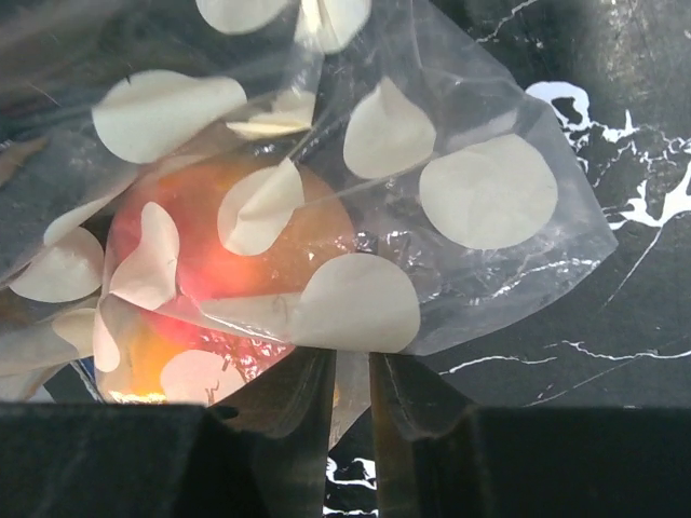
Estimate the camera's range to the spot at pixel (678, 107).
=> 13.6cm
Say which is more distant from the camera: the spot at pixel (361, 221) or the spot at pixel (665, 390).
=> the spot at pixel (665, 390)
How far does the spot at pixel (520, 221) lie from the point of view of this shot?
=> 11.9cm
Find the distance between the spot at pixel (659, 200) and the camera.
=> 14.8cm
